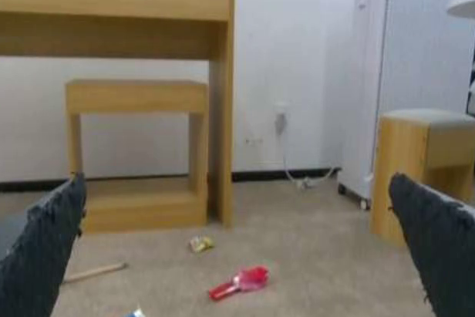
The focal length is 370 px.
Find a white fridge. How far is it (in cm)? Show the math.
Location: (410, 50)
Edge pixels: (352, 64), (469, 75)
Apparent span = √((469 − 352)² + (75 − 64)²) = 118 px
True span ≈ 59.2 cm
Distance = focal length × true span / apparent span = 370 × 59.2 / 118 = 185.6 cm
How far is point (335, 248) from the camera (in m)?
1.54
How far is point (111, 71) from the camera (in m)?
2.11
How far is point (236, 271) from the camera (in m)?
1.35
